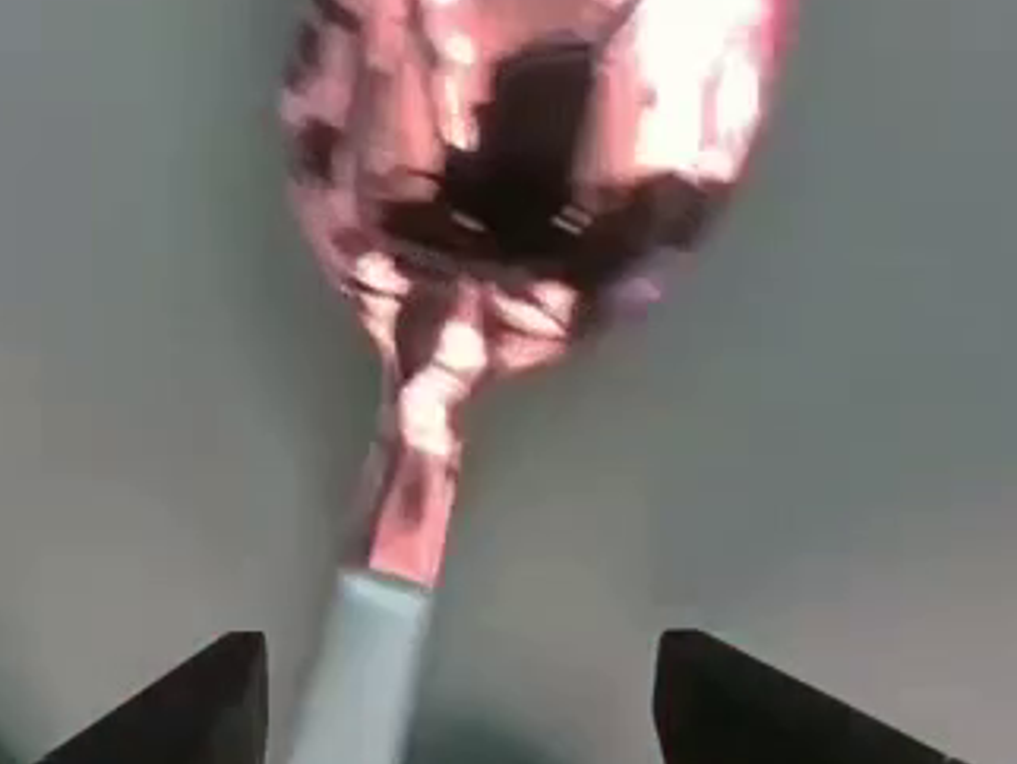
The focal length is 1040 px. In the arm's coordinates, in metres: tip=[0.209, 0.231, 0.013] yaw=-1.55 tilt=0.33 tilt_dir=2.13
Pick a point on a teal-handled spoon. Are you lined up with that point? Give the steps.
Teal-handled spoon: pixel (396, 490)
Going straight down, the gripper lands at: (515, 605)
Gap right in the image ≈ -0.013 m
Gap up in the image ≈ 0.016 m
Image right, in the arm's axes = (cos(yaw), sin(yaw)) = (cos(-1.55), sin(-1.55)) = (0.021, -1.000)
Image up, in the arm's axes = (-sin(yaw), cos(yaw)) = (1.000, 0.021)
Move = gap right × image right + gap up × image up = -0.013 × (0.021, -1.000) + 0.016 × (1.000, 0.021) = (0.016, 0.013) m
New position = tip + move = (0.209, 0.231) + (0.016, 0.013) = (0.225, 0.244) m
Distance to move = √(0.016² + 0.013²) = 0.021 m
Lined up (within 0.02 m)? 0.021 ≥ 0.02, so no
